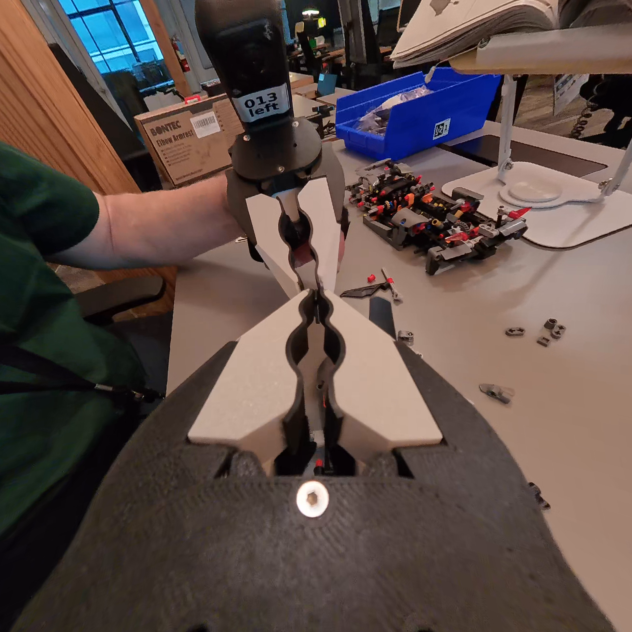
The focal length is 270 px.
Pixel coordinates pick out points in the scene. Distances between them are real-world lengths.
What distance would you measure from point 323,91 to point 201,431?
5.575 ft

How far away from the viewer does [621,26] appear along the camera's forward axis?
0.226 metres

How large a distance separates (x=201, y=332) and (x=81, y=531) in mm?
292

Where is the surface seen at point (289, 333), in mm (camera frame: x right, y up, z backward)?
(-10, -7, -98)

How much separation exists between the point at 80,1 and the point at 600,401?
291.95 inches

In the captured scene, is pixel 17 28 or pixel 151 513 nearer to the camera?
pixel 151 513

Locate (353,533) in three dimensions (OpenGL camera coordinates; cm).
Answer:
(0.6, -3.7, -4.5)

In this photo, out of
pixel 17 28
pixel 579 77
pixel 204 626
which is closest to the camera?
pixel 204 626

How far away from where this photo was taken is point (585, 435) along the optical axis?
0.613ft

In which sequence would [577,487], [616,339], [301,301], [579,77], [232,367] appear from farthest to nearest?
[579,77] → [616,339] → [577,487] → [301,301] → [232,367]

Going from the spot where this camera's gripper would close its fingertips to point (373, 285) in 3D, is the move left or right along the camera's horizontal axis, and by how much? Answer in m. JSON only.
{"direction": "right", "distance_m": 0.069}

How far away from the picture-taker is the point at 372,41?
1740 millimetres

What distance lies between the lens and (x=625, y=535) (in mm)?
151

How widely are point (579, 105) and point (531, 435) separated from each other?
3.562m

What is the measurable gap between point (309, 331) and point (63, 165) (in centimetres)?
65.0

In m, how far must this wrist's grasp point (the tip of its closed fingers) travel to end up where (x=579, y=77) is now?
3.127

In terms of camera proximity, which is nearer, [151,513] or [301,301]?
[151,513]

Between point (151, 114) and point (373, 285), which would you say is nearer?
point (373, 285)

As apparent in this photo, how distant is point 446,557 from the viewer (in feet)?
0.140

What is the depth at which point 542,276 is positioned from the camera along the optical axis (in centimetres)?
28.9

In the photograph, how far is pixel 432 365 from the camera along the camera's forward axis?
0.243m

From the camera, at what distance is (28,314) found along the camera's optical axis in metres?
0.250

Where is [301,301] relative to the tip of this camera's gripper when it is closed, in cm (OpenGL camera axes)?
(-0.7, -0.8, 3.4)

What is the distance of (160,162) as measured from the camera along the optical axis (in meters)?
0.646

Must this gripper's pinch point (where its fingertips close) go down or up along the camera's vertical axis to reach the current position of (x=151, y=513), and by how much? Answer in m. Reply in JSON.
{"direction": "down", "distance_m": 0.050}

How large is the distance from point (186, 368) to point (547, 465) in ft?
1.054

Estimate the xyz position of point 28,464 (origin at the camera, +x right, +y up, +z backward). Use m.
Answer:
(-0.218, -0.113, -0.201)
